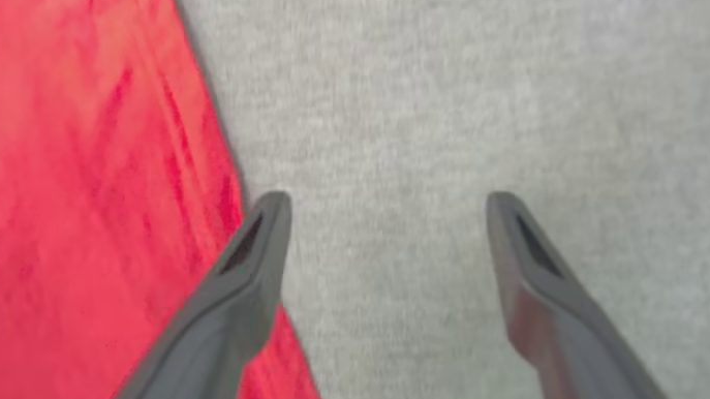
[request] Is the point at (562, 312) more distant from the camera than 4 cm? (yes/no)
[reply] Yes.
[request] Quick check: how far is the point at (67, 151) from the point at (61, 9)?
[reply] Roughly 5.5 cm in a straight line.
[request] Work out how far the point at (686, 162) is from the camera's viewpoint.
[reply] The depth is 14.2 cm.
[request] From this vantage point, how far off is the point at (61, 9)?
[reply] 18.8 cm.
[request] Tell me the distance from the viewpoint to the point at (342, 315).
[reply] Estimated at 15.9 cm.
